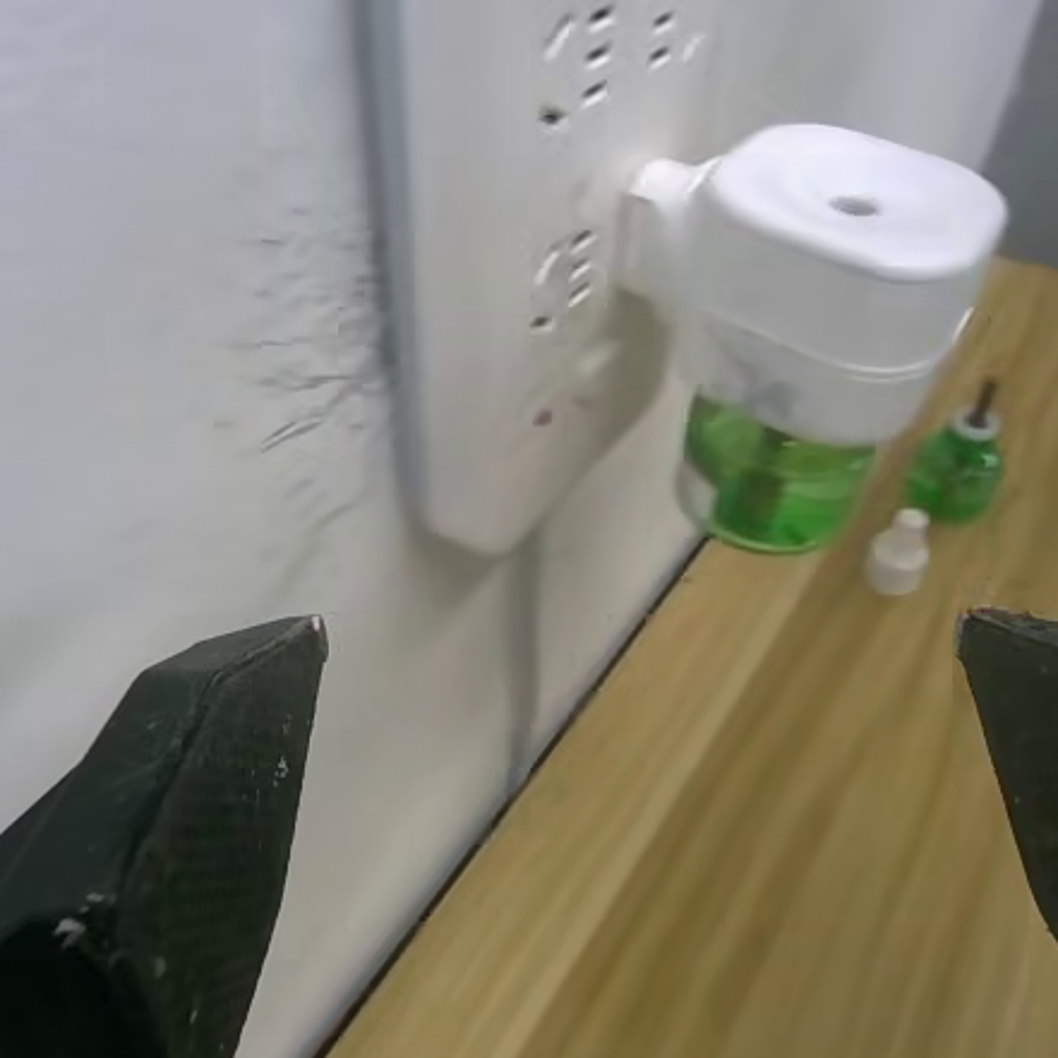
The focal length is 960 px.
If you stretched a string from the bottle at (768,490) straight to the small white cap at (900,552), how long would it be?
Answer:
25.7 centimeters
